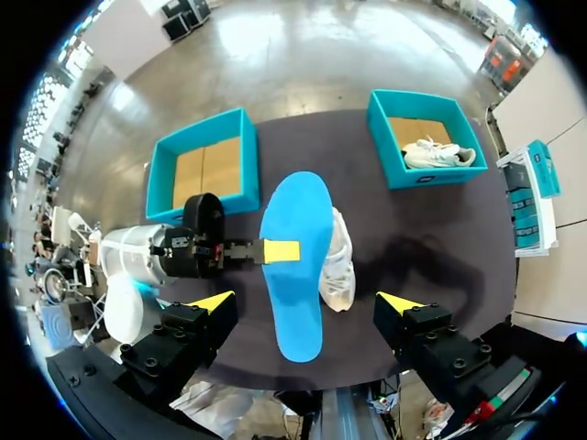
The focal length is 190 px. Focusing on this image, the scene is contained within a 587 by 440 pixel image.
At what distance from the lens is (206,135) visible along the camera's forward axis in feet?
1.85

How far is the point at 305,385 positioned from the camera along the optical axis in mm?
490

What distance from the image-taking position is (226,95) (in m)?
1.65

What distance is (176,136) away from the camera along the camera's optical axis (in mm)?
508

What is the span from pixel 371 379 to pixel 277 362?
32.8cm

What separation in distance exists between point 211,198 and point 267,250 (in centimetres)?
10.9

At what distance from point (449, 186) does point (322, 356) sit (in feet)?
2.38

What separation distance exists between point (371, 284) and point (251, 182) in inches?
17.87

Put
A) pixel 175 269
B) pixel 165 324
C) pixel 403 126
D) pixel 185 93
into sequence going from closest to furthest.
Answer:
pixel 165 324
pixel 175 269
pixel 403 126
pixel 185 93

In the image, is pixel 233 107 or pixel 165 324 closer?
pixel 165 324

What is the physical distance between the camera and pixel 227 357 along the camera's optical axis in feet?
1.72

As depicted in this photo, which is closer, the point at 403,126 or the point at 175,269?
the point at 175,269

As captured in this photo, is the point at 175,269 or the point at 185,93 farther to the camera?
the point at 185,93

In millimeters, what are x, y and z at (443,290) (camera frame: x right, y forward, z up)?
(460, 504, -218)

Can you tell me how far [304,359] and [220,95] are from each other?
2.39 meters

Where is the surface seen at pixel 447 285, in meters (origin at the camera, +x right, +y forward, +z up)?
(0.476, 0.505, -0.204)

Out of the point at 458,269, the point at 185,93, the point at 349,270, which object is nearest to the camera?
the point at 349,270

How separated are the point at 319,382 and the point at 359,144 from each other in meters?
0.82

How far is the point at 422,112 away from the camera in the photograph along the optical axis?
54.7 centimetres

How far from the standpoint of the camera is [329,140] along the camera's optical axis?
60.2 cm

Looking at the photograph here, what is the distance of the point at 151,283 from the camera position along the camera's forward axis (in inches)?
8.31

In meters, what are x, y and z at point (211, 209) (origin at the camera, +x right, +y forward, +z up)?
(-0.125, 0.231, 0.021)

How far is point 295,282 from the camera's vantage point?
0.21 meters
